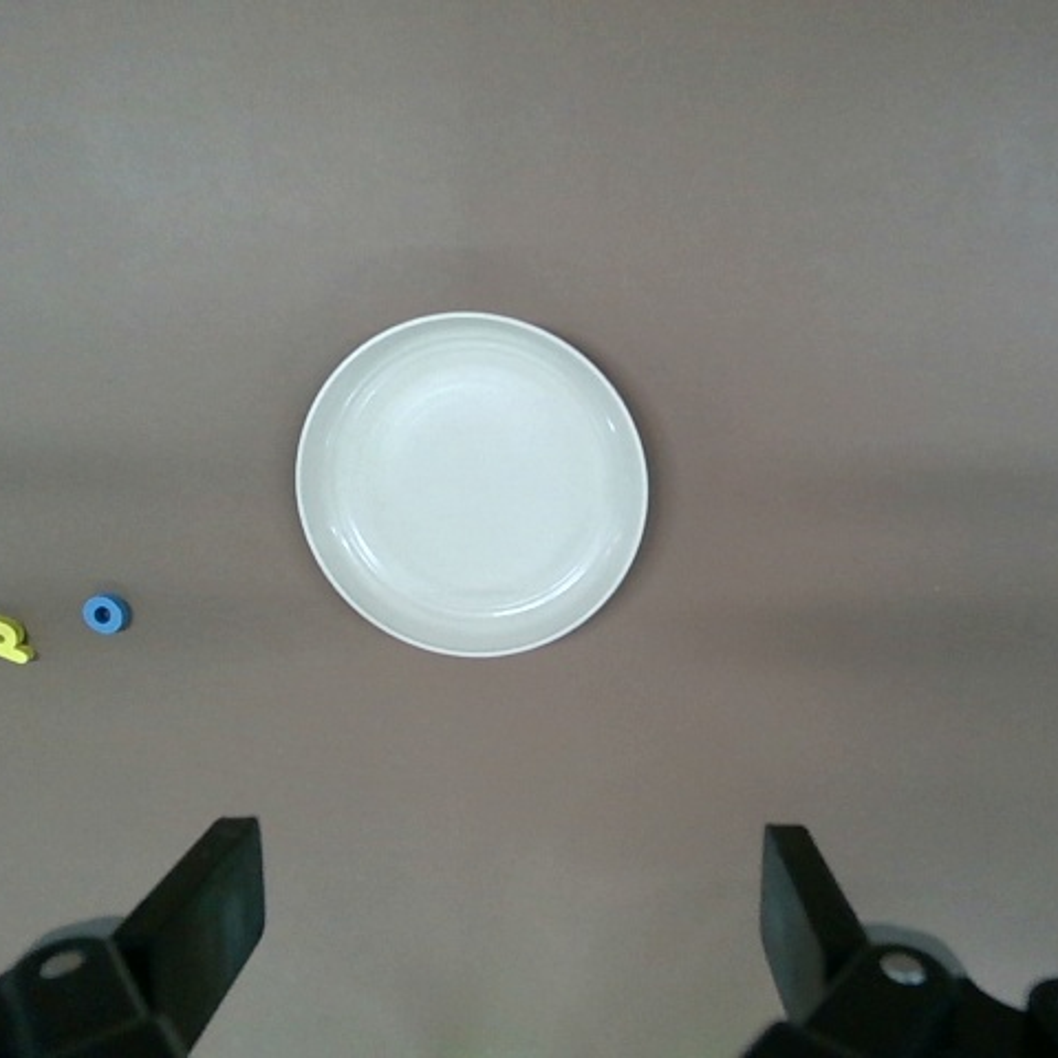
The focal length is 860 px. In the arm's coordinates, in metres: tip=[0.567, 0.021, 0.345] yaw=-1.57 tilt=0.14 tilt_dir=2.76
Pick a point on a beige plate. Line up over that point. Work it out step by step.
Beige plate: at (472, 483)
Where the gripper would land: (582, 491)
Offset right in the image ≈ -0.064 m
Offset up in the image ≈ 0.004 m
Image right, in the arm's axes = (cos(yaw), sin(yaw)) = (cos(-1.57), sin(-1.57)) = (0.001, -1.000)
Image up, in the arm's axes = (-sin(yaw), cos(yaw)) = (1.000, 0.001)
Move = offset right * image right + offset up * image up = -0.064 * (0.001, -1.000) + 0.004 * (1.000, 0.001) = (0.004, 0.064) m
Target = tip + move = (0.567, 0.021) + (0.004, 0.064) = (0.571, 0.085) m
Distance to move = sqrt(0.004^2 + 0.064^2) = 0.064 m
Already lined up (within 0.02 m)? 0.064 >= 0.02, so no
